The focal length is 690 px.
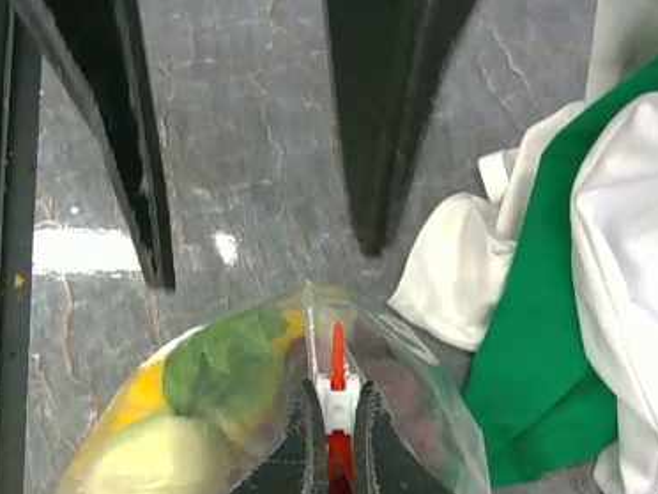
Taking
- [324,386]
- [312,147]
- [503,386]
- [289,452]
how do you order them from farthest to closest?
[312,147], [503,386], [324,386], [289,452]

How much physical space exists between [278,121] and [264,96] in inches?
0.65

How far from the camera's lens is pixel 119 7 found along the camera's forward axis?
0.095 meters

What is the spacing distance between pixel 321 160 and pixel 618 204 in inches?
6.67

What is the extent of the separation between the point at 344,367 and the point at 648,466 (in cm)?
27.9

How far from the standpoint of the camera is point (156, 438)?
187 mm

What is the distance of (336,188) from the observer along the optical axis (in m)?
0.399

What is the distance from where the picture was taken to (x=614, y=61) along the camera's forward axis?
0.329 meters

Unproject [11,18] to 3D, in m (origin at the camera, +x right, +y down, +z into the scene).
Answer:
(-0.170, -0.122, 0.388)

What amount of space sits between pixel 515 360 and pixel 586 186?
11.3cm

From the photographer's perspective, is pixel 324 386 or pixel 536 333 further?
pixel 536 333

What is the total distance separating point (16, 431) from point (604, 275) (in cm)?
29.0

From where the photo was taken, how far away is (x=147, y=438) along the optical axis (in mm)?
188

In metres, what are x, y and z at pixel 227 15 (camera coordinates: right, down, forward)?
(-0.058, -0.133, 0.414)

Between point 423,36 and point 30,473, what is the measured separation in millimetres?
309

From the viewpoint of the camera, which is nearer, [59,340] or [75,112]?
[59,340]

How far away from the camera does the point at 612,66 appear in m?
0.329

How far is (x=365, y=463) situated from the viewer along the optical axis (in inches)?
3.92

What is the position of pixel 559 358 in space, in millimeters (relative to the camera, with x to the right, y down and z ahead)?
(122, 59, 357)

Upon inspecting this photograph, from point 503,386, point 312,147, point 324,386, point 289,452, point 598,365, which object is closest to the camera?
point 289,452

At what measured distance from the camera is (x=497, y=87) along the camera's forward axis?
43.6 cm

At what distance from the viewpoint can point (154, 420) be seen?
19.3 cm

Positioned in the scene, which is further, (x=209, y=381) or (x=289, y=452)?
(x=209, y=381)
